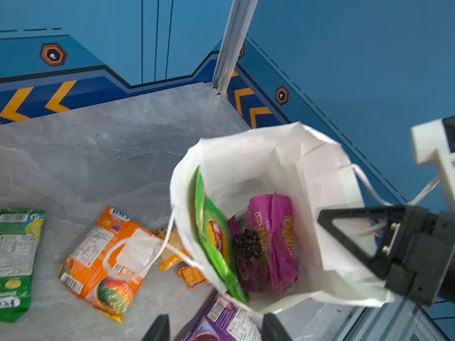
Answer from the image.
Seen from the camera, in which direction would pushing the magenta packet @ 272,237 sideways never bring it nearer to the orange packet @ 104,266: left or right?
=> right
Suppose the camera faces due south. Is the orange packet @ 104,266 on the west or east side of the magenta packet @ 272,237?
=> east
